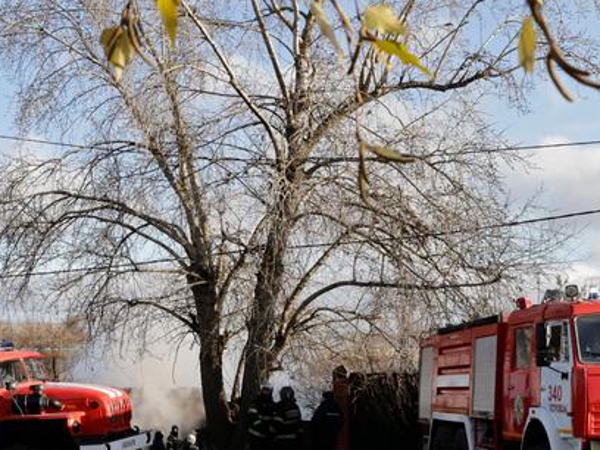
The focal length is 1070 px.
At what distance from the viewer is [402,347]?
55.9 feet

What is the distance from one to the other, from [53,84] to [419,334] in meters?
7.00

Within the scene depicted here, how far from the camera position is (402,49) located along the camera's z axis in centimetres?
182

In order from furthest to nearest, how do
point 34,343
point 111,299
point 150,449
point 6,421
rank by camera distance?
1. point 34,343
2. point 150,449
3. point 111,299
4. point 6,421

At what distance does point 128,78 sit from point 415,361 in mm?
6450

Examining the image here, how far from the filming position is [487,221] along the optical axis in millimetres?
16218

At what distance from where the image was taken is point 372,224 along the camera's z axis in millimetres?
16197

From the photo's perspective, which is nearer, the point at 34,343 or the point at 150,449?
the point at 150,449

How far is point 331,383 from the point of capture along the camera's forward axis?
18.6m

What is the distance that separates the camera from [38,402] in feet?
47.1

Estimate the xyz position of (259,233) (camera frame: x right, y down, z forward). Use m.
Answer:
(-0.60, 0.12, 15.83)

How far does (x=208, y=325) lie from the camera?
1748cm

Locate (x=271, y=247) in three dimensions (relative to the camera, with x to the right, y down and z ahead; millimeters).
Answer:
(-424, 338, 15824)

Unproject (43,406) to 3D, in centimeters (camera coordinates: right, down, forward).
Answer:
(-352, 249, 1450)

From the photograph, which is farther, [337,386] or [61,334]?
[61,334]

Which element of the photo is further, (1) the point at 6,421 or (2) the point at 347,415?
(2) the point at 347,415

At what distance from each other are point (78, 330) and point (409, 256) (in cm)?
560

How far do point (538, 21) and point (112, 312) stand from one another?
15.8 m

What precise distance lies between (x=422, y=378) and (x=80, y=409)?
17.0 ft

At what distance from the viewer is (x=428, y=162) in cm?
1564

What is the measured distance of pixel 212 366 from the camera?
18013 mm

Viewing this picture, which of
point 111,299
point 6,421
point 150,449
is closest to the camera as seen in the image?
point 6,421

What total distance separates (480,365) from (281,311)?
425 centimetres
